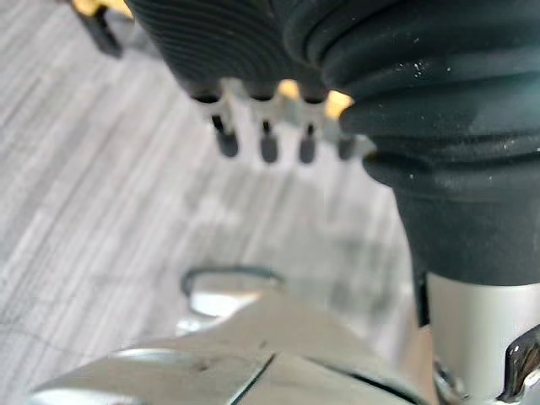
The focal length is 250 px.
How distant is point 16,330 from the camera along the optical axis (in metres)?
0.450

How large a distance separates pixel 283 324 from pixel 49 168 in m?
0.596

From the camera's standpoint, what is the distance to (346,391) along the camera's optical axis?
0.370 feet

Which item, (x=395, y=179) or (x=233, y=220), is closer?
(x=395, y=179)

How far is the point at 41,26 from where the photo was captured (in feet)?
1.840

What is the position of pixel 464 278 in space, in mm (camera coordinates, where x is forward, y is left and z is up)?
(72, -52, -19)

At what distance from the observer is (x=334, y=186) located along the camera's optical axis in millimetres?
599

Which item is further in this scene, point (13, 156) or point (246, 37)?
point (13, 156)

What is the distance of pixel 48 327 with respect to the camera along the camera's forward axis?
1.507ft

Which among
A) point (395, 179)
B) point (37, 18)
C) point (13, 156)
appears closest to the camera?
point (395, 179)

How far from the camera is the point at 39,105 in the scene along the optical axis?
0.529m

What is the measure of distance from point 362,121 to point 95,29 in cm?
67.5

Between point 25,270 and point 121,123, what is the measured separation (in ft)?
1.081

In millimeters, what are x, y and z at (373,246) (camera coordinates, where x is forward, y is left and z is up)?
(589, -218, -83)

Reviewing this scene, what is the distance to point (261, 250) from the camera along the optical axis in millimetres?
545

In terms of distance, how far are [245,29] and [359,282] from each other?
0.566m

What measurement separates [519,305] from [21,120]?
0.764 metres

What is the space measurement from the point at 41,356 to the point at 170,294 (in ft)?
0.765

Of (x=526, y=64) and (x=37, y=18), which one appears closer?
(x=526, y=64)

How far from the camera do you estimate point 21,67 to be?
0.538 meters

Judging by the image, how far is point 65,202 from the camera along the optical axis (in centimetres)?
50.2

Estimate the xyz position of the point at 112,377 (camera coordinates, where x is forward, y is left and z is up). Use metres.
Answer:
(0.087, 0.055, -0.056)

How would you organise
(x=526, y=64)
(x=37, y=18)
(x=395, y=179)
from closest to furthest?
1. (x=526, y=64)
2. (x=395, y=179)
3. (x=37, y=18)
